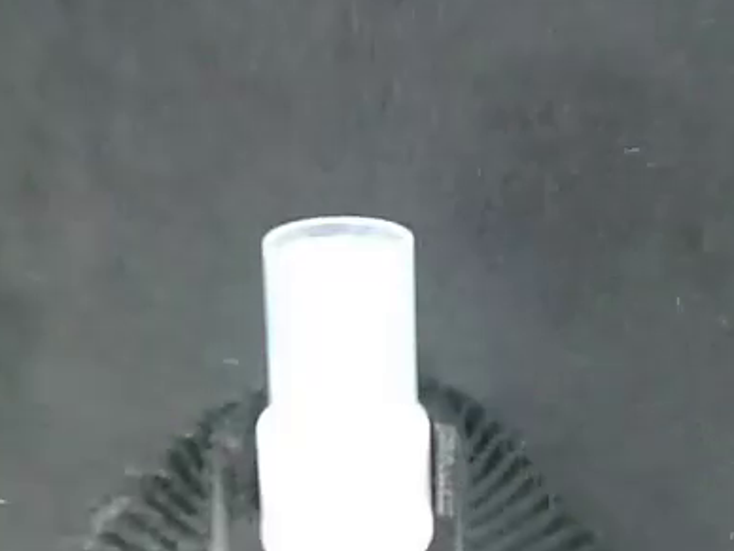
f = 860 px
What is the distance between the camera and the spot at pixel (6, 273)?
around 7.5 inches

Estimate the camera's range to the spot at pixel (205, 343).
around 7.9 inches

what is distance of the spot at pixel (55, 504) to the camera
around 8.0 inches

So how far away from us is the spot at pixel (723, 339) in this picture?
around 8.7 inches

What depth would a depth sensor at the camera report for the spot at pixel (140, 345)?
around 7.9 inches

What's the camera's distance to the spot at pixel (496, 124)?
around 7.9 inches

Need depth of the spot at pixel (642, 201) from the camera.
around 8.2 inches

